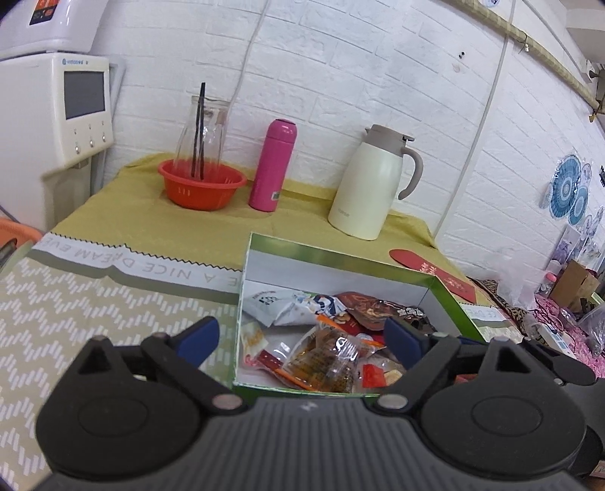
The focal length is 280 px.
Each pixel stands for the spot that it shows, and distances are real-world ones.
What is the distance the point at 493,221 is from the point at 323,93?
73.6 cm

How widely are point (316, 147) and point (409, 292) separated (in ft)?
1.381

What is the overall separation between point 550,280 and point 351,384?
1.544 meters

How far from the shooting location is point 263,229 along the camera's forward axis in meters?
0.518

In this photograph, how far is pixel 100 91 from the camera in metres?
0.405

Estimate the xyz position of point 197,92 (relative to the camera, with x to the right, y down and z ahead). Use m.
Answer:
(-0.257, -0.359, 0.526)

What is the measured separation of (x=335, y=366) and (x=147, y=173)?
597 mm

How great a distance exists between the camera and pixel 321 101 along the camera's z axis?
1.946 feet

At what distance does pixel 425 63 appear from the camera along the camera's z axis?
57.3 centimetres

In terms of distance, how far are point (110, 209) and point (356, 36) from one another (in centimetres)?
64.4

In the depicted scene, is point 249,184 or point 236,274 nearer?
point 236,274

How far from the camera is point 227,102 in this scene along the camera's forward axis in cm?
44.0

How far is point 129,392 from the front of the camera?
2.09 inches

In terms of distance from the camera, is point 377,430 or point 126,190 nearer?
point 377,430

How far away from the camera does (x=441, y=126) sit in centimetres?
66.9

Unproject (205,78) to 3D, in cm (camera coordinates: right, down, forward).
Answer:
(-23.9, -38.7, 51.4)

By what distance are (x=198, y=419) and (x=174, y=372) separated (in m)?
0.023

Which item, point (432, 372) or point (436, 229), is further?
point (436, 229)

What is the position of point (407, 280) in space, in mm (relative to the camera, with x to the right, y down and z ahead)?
(138, 43, 390)

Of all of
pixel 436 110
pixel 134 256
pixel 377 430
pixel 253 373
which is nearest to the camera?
pixel 377 430

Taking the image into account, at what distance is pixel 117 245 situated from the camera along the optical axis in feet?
1.052

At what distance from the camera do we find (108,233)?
33.6cm

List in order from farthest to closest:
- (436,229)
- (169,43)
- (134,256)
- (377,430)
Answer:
1. (436,229)
2. (169,43)
3. (134,256)
4. (377,430)
